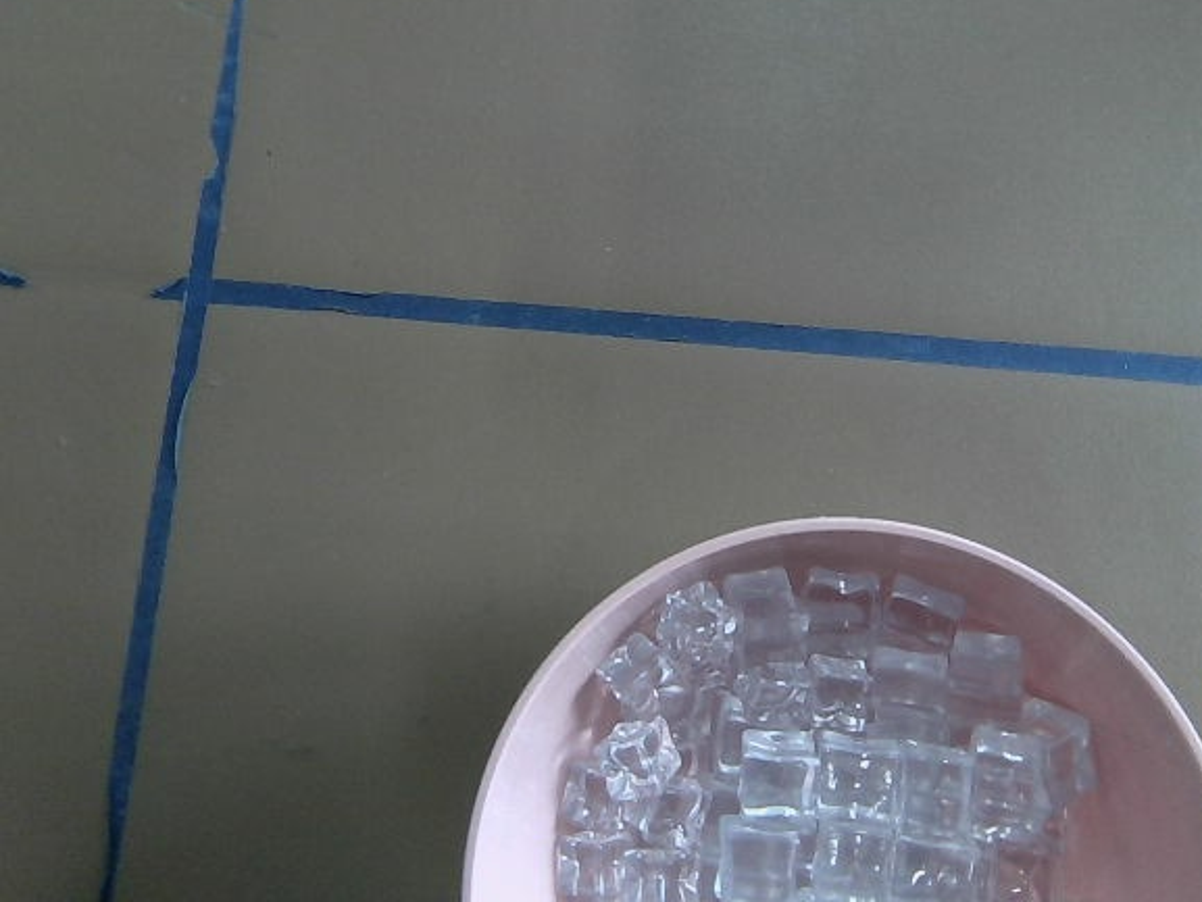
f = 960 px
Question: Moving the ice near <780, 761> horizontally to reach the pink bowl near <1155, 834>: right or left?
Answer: Right

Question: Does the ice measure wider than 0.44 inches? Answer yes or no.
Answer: Yes

